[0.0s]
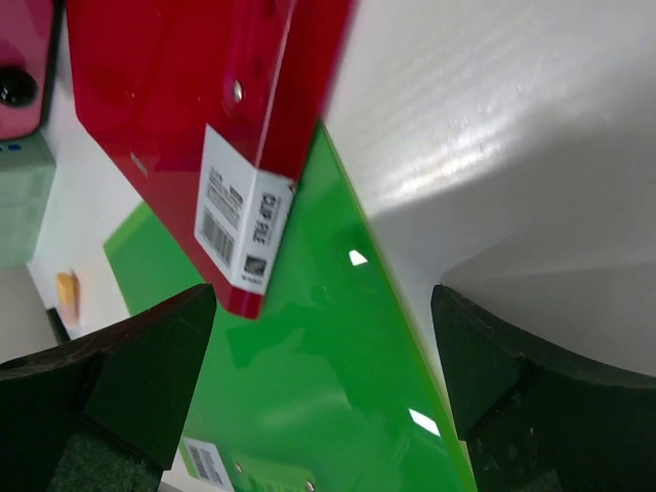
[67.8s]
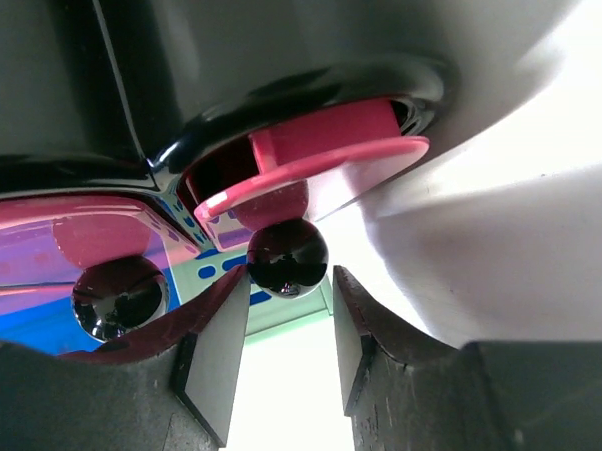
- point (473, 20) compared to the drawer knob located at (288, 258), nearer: point (473, 20)
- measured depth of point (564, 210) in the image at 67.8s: 6 centimetres
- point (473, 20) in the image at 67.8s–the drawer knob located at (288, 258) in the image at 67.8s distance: 9 centimetres
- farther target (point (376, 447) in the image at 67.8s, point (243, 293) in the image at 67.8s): point (243, 293) in the image at 67.8s
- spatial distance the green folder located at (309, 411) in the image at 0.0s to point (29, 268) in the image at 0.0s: 66 centimetres
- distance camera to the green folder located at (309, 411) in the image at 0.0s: 22 centimetres
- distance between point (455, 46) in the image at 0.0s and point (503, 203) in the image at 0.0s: 5 centimetres
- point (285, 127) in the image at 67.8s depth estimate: 6 centimetres
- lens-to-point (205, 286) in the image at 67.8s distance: 23 centimetres
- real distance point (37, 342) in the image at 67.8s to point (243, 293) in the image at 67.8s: 18 centimetres
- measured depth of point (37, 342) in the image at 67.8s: 23 centimetres
